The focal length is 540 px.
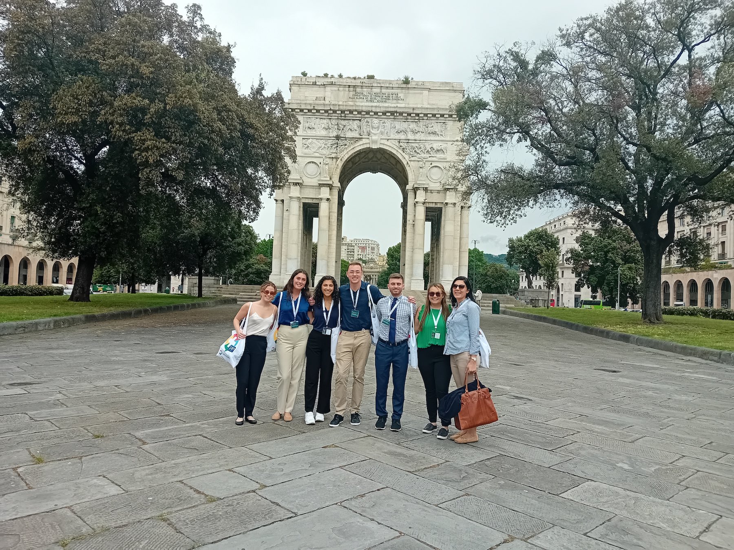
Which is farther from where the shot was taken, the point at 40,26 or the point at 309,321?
the point at 40,26

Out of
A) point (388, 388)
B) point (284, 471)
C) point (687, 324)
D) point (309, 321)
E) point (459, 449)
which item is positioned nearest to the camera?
point (284, 471)

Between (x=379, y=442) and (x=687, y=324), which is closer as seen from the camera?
(x=379, y=442)

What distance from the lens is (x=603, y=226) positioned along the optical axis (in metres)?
25.3

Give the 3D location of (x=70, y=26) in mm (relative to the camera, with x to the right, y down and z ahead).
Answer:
(-9271, -7768, 16906)

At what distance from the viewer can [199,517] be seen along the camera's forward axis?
3.36 m

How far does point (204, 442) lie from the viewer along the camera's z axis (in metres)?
4.94

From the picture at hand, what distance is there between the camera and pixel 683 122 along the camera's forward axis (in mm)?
18406

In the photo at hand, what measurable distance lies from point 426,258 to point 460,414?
71.5 metres

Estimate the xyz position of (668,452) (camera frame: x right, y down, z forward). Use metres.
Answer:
(2.85, 1.68, 5.11)

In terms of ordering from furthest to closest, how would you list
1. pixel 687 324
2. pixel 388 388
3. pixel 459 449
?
pixel 687 324, pixel 388 388, pixel 459 449

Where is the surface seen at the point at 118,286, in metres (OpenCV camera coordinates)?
(-33.51, 1.56, 72.81)

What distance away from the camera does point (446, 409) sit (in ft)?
17.2

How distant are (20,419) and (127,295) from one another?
1128 inches

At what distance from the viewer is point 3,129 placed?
18062 millimetres

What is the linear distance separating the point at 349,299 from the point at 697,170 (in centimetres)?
1548

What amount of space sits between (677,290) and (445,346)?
64.1 meters

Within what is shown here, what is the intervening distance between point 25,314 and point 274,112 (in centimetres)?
1116

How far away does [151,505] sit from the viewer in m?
3.52

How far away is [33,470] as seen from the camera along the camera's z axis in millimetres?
4113

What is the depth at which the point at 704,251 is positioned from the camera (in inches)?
973

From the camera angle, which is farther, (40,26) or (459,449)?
(40,26)

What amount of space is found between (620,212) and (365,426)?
2230cm
